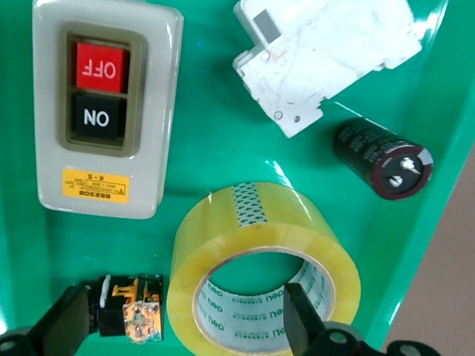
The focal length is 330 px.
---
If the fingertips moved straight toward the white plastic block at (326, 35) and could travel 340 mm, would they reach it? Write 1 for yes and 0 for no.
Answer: 1
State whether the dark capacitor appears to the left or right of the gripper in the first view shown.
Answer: Right
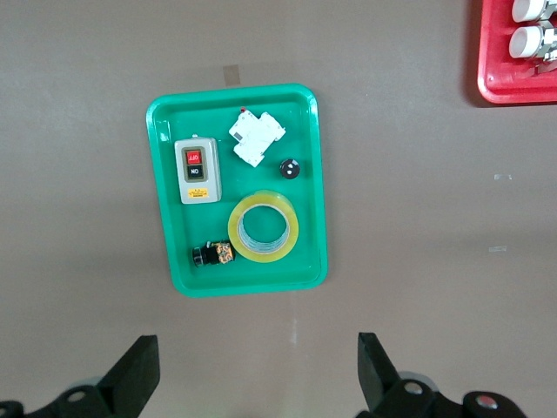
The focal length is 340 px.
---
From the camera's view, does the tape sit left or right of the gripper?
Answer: Left
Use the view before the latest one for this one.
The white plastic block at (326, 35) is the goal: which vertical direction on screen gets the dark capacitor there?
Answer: Up
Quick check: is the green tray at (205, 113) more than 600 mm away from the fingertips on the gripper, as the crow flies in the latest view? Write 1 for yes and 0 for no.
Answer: 0
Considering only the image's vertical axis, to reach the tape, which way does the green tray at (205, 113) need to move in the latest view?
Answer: Down
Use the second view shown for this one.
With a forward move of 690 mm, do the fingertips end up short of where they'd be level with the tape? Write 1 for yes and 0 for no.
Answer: 0
